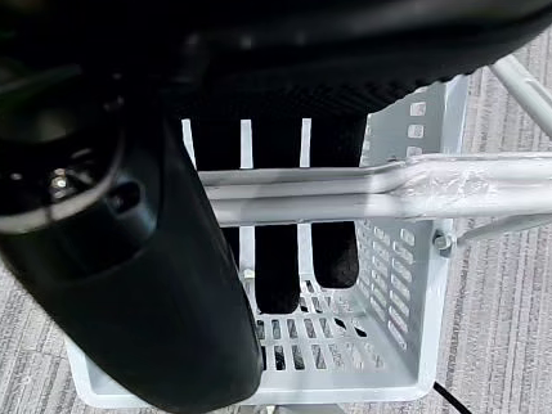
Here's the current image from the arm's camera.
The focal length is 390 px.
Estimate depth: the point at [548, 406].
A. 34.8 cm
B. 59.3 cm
B.

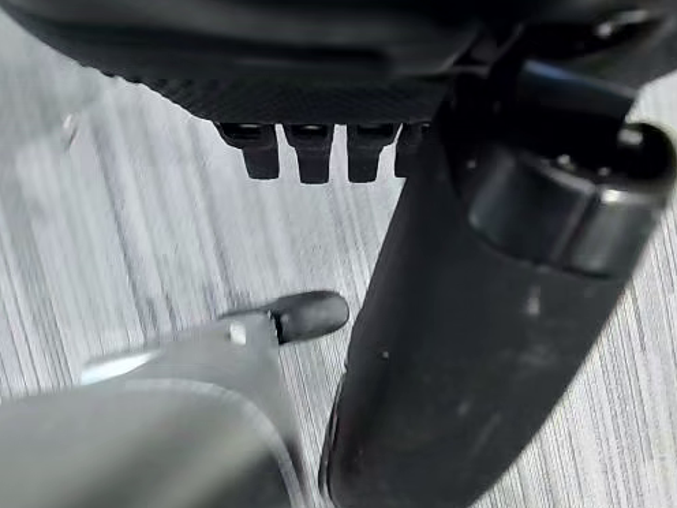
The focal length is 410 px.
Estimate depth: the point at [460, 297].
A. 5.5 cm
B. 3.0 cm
A.

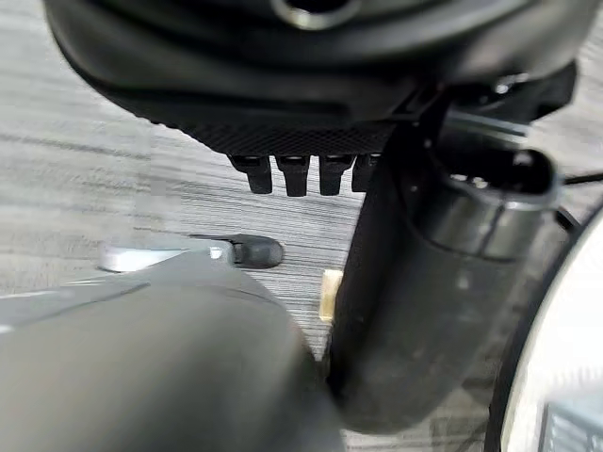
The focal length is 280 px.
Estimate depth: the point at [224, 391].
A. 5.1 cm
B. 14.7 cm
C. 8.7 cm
C.

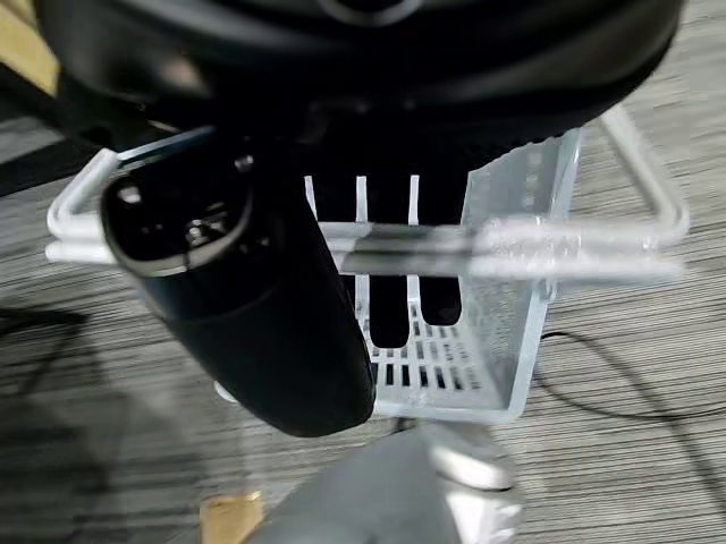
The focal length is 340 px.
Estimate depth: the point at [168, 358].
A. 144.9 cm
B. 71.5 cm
B.

